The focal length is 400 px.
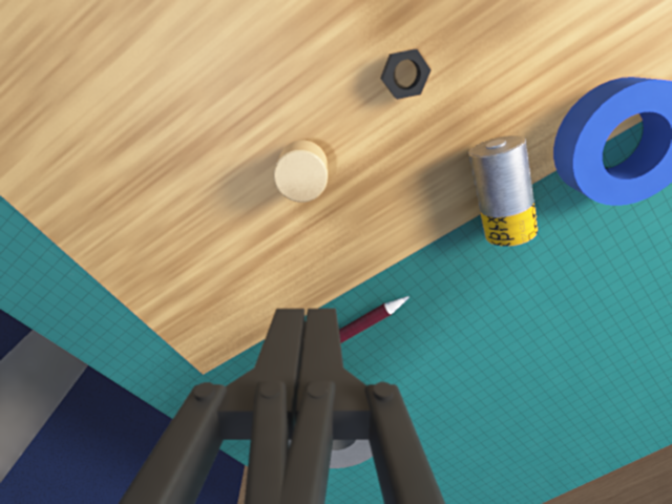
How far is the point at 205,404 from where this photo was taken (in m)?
0.09

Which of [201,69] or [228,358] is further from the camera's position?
[228,358]

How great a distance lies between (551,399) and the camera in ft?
0.96

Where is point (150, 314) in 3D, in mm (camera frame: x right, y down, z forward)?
(-116, 39, 249)

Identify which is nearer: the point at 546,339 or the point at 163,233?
the point at 163,233

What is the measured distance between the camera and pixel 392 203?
0.22 m

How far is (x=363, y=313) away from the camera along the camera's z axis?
9.99 inches

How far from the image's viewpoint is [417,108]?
0.645 feet

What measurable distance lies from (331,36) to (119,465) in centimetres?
61.4

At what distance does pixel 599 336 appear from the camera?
0.877 ft

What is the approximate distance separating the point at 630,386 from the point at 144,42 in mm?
374

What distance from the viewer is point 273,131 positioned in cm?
20.0

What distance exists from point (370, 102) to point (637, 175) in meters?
0.14

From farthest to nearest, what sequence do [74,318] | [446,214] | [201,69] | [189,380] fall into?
1. [189,380]
2. [74,318]
3. [446,214]
4. [201,69]

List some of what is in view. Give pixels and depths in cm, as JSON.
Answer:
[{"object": "cylinder", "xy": [301, 171], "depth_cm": 18.6}, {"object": "battery", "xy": [504, 190], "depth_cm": 19.0}, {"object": "nut", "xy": [419, 76], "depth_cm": 18.3}]

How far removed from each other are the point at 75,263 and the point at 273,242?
0.384 feet

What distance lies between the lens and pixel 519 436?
311mm

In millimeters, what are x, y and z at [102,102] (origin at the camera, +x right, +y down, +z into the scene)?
(-112, -72, 192)
